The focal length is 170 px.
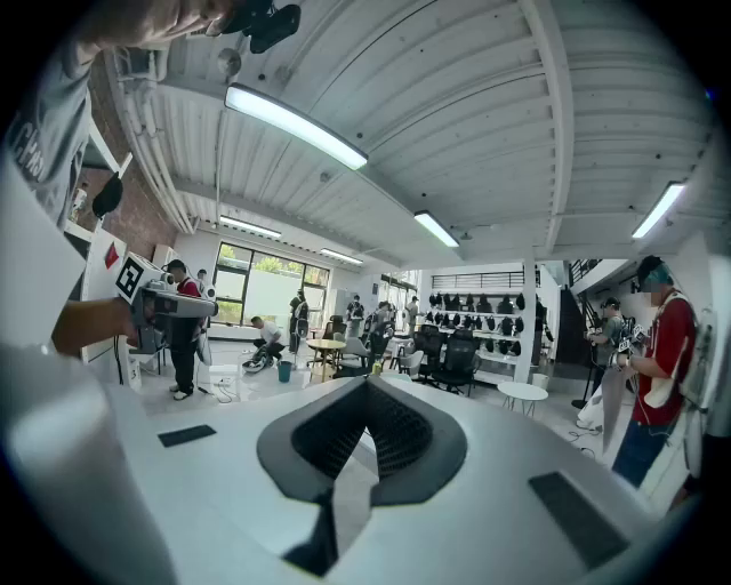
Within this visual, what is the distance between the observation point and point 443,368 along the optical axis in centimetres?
262.0

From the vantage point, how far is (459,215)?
2.40 m

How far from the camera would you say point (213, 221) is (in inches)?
124.90

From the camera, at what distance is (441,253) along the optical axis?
3.98 metres

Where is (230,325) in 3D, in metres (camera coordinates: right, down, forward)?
(-3.646, 0.863, 3.862)

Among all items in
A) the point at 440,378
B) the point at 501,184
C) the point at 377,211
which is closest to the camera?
the point at 501,184

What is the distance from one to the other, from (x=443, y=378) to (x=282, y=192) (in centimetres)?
361.7

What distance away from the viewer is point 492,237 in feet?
9.11

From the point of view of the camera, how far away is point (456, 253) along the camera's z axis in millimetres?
3507

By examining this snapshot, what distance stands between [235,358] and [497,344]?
16.363 ft

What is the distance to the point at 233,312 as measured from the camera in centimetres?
403.1

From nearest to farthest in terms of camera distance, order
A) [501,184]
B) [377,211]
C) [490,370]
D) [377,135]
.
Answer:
[377,135] → [501,184] → [377,211] → [490,370]

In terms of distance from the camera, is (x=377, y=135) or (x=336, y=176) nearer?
(x=377, y=135)

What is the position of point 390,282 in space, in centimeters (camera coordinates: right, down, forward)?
(75.7, -32.8, 570.2)

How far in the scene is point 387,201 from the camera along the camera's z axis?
2.35 meters

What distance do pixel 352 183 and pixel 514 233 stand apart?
289.4cm

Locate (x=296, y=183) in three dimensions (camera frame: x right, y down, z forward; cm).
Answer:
(-97.9, -151.1, 206.3)

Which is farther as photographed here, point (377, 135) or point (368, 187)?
point (368, 187)

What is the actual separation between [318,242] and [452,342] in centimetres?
388.5

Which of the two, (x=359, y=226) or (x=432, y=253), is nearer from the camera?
(x=359, y=226)

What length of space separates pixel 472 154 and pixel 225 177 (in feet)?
10.32

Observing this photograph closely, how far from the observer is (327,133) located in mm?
994

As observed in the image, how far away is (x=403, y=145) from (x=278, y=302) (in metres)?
4.93
